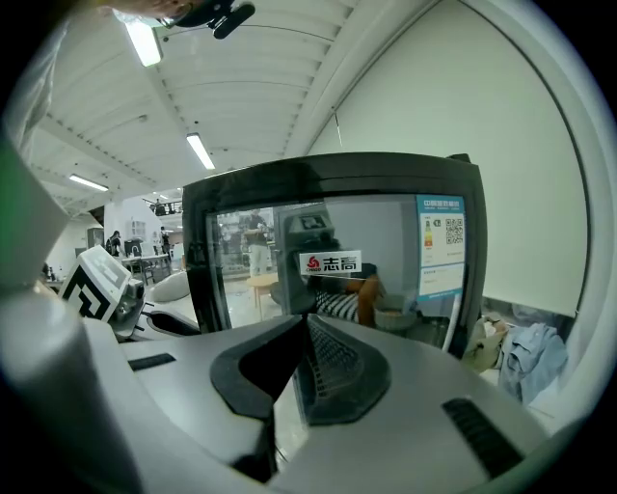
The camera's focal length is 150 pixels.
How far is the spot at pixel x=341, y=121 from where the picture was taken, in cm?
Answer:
139.4 cm from the camera.
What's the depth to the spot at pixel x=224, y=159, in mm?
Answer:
Approximately 2791 mm.
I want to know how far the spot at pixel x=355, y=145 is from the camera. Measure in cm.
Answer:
Approximately 127.8 cm.
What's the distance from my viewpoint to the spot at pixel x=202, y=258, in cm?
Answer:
Maybe 15.6 cm.
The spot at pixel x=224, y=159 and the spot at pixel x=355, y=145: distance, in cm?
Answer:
Around 299.3 cm, point to point.
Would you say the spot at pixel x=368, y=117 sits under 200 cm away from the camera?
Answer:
Yes.
